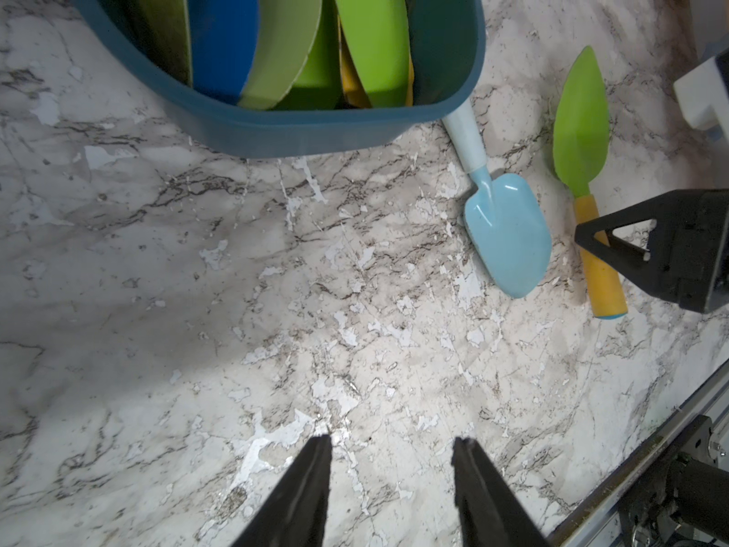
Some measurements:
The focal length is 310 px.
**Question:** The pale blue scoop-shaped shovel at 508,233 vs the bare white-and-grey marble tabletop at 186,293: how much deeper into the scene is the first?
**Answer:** 7.1 cm

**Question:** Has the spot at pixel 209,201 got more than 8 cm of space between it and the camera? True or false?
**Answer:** true

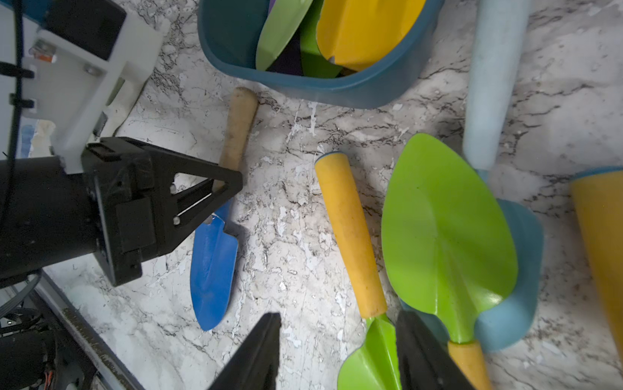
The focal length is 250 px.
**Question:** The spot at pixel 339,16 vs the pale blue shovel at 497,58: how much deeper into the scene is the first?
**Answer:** 3.6 cm

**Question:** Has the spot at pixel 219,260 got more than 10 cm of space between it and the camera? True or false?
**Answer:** true

